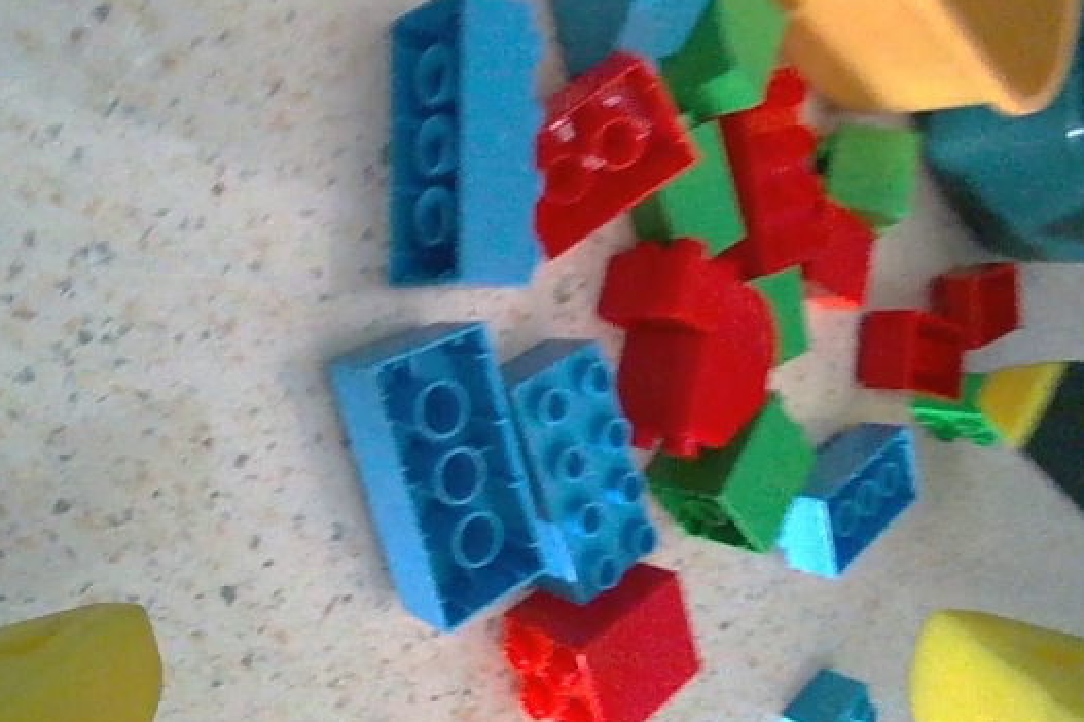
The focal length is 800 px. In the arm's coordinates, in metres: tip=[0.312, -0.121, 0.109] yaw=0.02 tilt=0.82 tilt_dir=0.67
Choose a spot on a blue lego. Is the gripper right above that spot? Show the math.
Blue lego: at (467, 114)
Spot straight below the gripper: (227, 510)
Gap right in the image: about 0.039 m
Gap up in the image: about 0.084 m
Image right, in the arm's axes = (cos(yaw), sin(yaw)) = (cos(0.02), sin(0.02)) = (1.000, 0.020)
Image up, in the arm's axes = (-sin(yaw), cos(yaw)) = (-0.020, 1.000)
Move = gap right * image right + gap up * image up = 0.039 * (1.000, 0.020) + 0.084 * (-0.020, 1.000) = (0.037, 0.085) m
Goal = tip + move = (0.312, -0.121) + (0.037, 0.085) = (0.349, -0.036) m
Length of the move = sqrt(0.037^2 + 0.085^2) = 0.093 m
Lined up (within 0.02 m)? 0.093 >= 0.02, so no
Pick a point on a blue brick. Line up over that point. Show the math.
Blue brick: at (422, 398)
Spot straight below the gripper: (227, 510)
Gap right in the image: about 0.040 m
Gap up in the image: about 0.023 m
Image right, in the arm's axes = (cos(yaw), sin(yaw)) = (cos(0.02), sin(0.02)) = (1.000, 0.020)
Image up, in the arm's axes = (-sin(yaw), cos(yaw)) = (-0.020, 1.000)
Move = gap right * image right + gap up * image up = 0.040 * (1.000, 0.020) + 0.023 * (-0.020, 1.000) = (0.040, 0.024) m
Goal = tip + move = (0.312, -0.121) + (0.040, 0.024) = (0.352, -0.097) m
Length of the move = sqrt(0.040^2 + 0.024^2) = 0.047 m
Lined up to begin with (within 0.02 m)? 0.047 >= 0.02, so no
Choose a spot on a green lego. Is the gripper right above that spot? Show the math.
Green lego: at (729, 494)
Spot straight below the gripper: (227, 510)
Gap right in the image: about 0.131 m
Gap up in the image: about -0.007 m
Image right, in the arm's axes = (cos(yaw), sin(yaw)) = (cos(0.02), sin(0.02)) = (1.000, 0.020)
Image up, in the arm's axes = (-sin(yaw), cos(yaw)) = (-0.020, 1.000)
Move = gap right * image right + gap up * image up = 0.131 * (1.000, 0.020) + (-0.007) * (-0.020, 1.000) = (0.131, -0.004) m
Goal = tip + move = (0.312, -0.121) + (0.131, -0.004) = (0.443, -0.125) m
Length of the move = sqrt(0.131^2 + (-0.004)^2) = 0.131 m
Lined up (within 0.02 m)? 0.131 >= 0.02, so no
